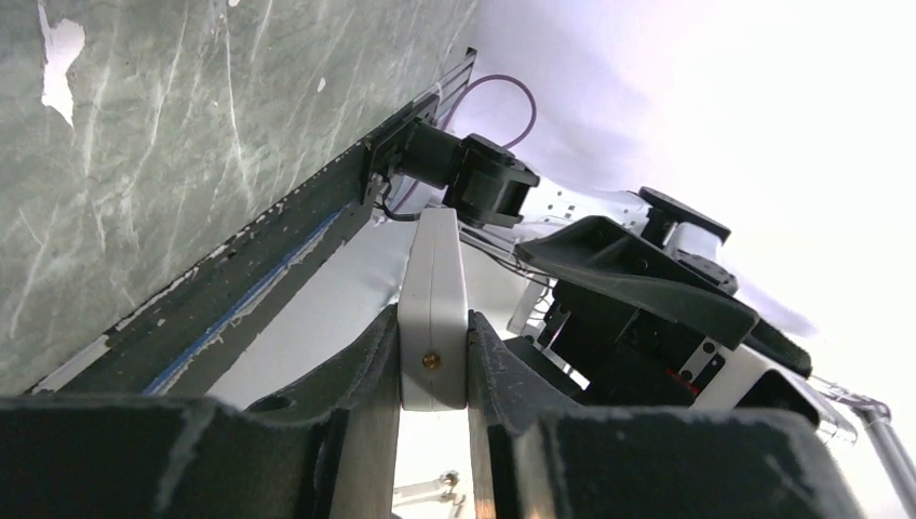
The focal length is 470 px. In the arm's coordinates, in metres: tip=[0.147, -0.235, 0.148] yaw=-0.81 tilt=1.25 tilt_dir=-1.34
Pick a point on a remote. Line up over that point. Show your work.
Remote: pixel (433, 292)
Spot straight below the gripper: (59, 163)
Offset right in the picture: about 0.005 m
Offset up in the picture: about 0.017 m (measured in the arm's xy plane; from this camera angle, the point appears below the landing spot)
Picture right, in the arm's axes = (cos(yaw), sin(yaw)) = (cos(-0.81), sin(-0.81)) = (0.689, -0.724)
Picture up, in the arm's axes = (-sin(yaw), cos(yaw)) = (0.724, 0.689)
Move = offset right * picture right + offset up * picture up = 0.005 * (0.689, -0.724) + 0.017 * (0.724, 0.689) = (0.016, 0.008) m
New position = tip + move = (0.147, -0.235) + (0.016, 0.008) = (0.163, -0.227) m
Distance to move = sqrt(0.016^2 + 0.008^2) = 0.018 m
Lined up before the move (within 0.02 m)? 0.018 < 0.02, so yes
